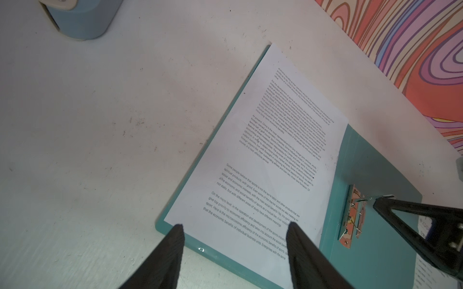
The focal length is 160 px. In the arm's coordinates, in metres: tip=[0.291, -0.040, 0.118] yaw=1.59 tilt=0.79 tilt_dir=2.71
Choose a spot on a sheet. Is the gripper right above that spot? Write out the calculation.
Sheet: at (275, 140)
Spot straight below the gripper: (194, 209)
Gap right in the picture ≈ 0.121 m
Gap up in the picture ≈ 0.088 m
Picture right, in the arm's axes = (cos(yaw), sin(yaw)) = (cos(1.59), sin(1.59)) = (-0.019, 1.000)
Picture up, in the arm's axes = (-sin(yaw), cos(yaw)) = (-1.000, -0.019)
Move = gap right × picture right + gap up × picture up = 0.121 × (-0.019, 1.000) + 0.088 × (-1.000, -0.019) = (-0.090, 0.119) m
Goal = tip + move = (0.291, -0.040) + (-0.090, 0.119) = (0.201, 0.079) m
Length of the move = √((-0.090)² + 0.119²) = 0.149 m
Lined up (within 0.02 m)? 0.149 ≥ 0.02, so no
